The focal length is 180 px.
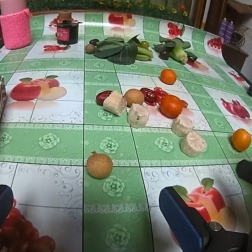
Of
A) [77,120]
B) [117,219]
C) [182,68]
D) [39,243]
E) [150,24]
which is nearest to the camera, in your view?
[39,243]

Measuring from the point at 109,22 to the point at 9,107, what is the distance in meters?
0.46

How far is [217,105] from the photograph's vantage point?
32.2 cm

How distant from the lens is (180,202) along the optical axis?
0.09m

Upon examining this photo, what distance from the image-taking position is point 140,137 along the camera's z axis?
213 mm

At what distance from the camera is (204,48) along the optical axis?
0.60m

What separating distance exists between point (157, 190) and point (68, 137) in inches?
4.38

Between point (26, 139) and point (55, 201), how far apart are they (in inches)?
3.31

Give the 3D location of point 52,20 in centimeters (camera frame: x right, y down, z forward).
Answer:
(-21.8, -35.8, 48.1)

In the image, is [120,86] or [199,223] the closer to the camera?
[199,223]

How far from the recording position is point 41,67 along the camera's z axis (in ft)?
0.99

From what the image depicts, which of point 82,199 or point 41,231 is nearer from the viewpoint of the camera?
point 41,231

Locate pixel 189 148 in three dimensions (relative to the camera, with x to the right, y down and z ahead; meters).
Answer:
(0.075, 0.024, 0.200)

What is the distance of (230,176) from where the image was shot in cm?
19.7

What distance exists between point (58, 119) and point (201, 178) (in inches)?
7.27

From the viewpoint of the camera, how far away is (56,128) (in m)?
0.20

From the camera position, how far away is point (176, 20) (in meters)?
1.25

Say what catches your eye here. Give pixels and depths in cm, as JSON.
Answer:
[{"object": "small tan round fruit", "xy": [99, 165], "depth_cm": 15.2}]
